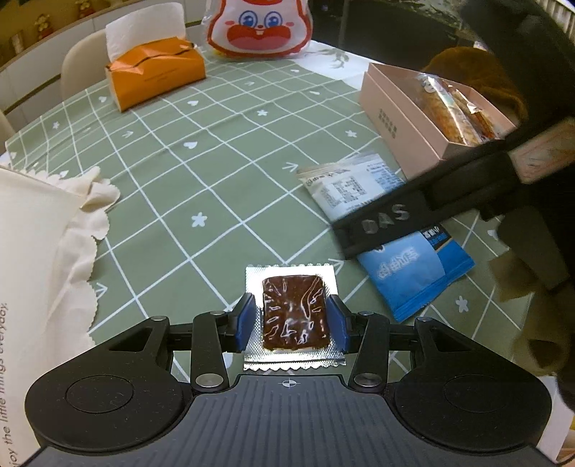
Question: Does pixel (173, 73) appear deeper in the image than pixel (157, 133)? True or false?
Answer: True

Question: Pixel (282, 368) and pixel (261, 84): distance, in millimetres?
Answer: Approximately 389 mm

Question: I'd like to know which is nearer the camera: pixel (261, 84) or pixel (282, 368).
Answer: Pixel (282, 368)

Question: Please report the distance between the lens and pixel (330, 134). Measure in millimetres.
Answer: Approximately 290 mm

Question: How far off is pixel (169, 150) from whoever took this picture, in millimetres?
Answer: Approximately 263 mm

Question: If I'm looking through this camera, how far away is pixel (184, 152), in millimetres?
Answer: Approximately 260 mm

